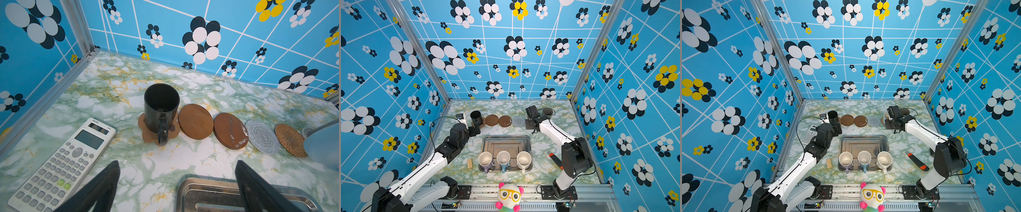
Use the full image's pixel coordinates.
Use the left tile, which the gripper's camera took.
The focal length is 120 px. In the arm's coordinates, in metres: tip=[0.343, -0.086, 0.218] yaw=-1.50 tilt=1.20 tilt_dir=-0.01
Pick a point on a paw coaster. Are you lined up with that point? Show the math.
Paw coaster: at (146, 132)
Where the gripper would land if it went straight down: (156, 195)
Offset right in the picture ≈ -0.037 m
Offset up in the picture ≈ 0.122 m
Picture right, in the arm's axes = (cos(yaw), sin(yaw)) = (cos(-1.50), sin(-1.50)) = (0.071, -0.997)
Picture up, in the arm's axes = (-sin(yaw), cos(yaw)) = (0.997, 0.071)
Move = offset right × picture right + offset up × picture up = -0.037 × (0.071, -0.997) + 0.122 × (0.997, 0.071) = (0.119, 0.046) m
Target = tip + move = (0.343, -0.086) + (0.119, 0.046) = (0.462, -0.040) m
Distance to move = √(0.119² + 0.046²) = 0.128 m
Lined up (within 0.02 m)? 0.128 ≥ 0.02, so no
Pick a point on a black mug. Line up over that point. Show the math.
Black mug: at (161, 106)
Where the gripper would land if it went straight down: (156, 195)
Offset right in the picture ≈ -0.007 m, ignoring height (the point only appears right of the landing spot because of the viewpoint)
Offset up in the picture ≈ 0.186 m
Picture right, in the arm's axes = (cos(yaw), sin(yaw)) = (cos(-1.50), sin(-1.50)) = (0.071, -0.997)
Picture up, in the arm's axes = (-sin(yaw), cos(yaw)) = (0.997, 0.071)
Move = offset right × picture right + offset up × picture up = -0.007 × (0.071, -0.997) + 0.186 × (0.997, 0.071) = (0.185, 0.020) m
Target = tip + move = (0.343, -0.086) + (0.185, 0.020) = (0.528, -0.066) m
Distance to move = √(0.185² + 0.020²) = 0.186 m
Lined up to begin with (within 0.02 m)? 0.186 ≥ 0.02, so no
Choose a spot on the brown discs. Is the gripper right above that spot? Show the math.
Brown discs: at (195, 121)
Where the gripper would land if it went straight down: (156, 195)
Offset right in the picture ≈ 0.101 m
Offset up in the picture ≈ 0.165 m
Picture right, in the arm's axes = (cos(yaw), sin(yaw)) = (cos(-1.50), sin(-1.50)) = (0.071, -0.997)
Picture up, in the arm's axes = (-sin(yaw), cos(yaw)) = (0.997, 0.071)
Move = offset right × picture right + offset up × picture up = 0.101 × (0.071, -0.997) + 0.165 × (0.997, 0.071) = (0.172, -0.089) m
Target = tip + move = (0.343, -0.086) + (0.172, -0.089) = (0.515, -0.175) m
Distance to move = √(0.172² + (-0.089)²) = 0.194 m
Lined up (within 0.02 m)? 0.194 ≥ 0.02, so no
